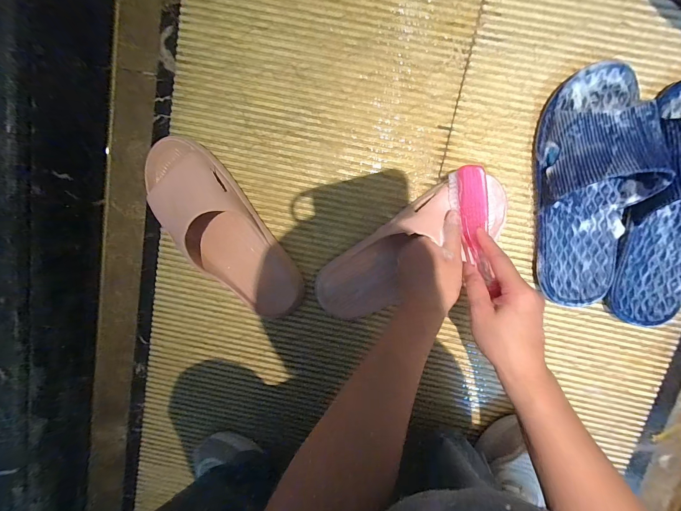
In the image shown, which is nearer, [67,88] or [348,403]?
[348,403]

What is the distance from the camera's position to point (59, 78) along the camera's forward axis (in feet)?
1.124

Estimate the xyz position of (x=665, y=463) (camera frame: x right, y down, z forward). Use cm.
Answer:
(46.9, 30.0, 42.7)

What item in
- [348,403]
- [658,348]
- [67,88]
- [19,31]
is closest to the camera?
[348,403]

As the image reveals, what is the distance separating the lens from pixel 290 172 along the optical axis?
0.385 metres

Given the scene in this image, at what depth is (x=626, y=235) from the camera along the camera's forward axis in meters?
0.356

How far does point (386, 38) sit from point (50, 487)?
0.776 m

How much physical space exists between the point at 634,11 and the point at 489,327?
0.394m

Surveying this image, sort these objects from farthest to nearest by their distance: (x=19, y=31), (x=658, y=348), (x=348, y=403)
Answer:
1. (x=658, y=348)
2. (x=19, y=31)
3. (x=348, y=403)

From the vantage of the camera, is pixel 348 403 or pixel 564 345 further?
pixel 564 345

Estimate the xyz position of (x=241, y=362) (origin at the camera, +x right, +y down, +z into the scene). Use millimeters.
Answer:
(-145, 157, 434)

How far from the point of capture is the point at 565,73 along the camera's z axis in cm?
34.8

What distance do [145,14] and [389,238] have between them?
42.5 cm

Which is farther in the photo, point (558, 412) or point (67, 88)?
point (67, 88)

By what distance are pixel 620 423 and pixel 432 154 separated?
17.63 inches

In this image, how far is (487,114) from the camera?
0.359 m

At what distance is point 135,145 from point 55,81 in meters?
0.099

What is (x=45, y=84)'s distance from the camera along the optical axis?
1.085ft

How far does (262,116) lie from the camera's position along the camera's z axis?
37.4 centimetres

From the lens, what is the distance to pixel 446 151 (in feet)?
1.210

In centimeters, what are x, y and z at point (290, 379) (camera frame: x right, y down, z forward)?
(-7.2, 18.0, 42.9)

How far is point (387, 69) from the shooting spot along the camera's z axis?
0.358 meters

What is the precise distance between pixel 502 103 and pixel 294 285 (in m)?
0.344
